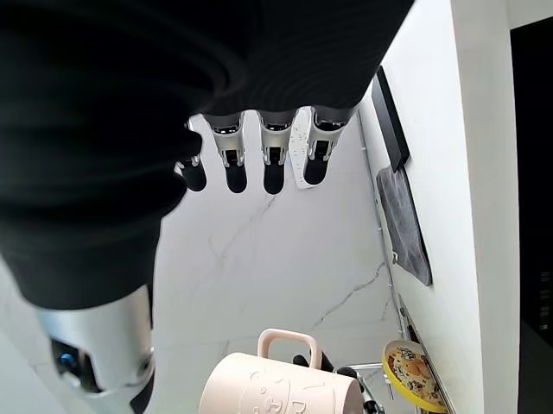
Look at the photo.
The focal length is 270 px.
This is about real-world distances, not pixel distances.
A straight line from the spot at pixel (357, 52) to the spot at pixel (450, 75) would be 0.24 m long.
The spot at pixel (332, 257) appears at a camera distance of 0.92 m.
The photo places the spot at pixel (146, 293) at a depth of 0.08 m.
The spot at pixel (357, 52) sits 0.07 m from the camera.
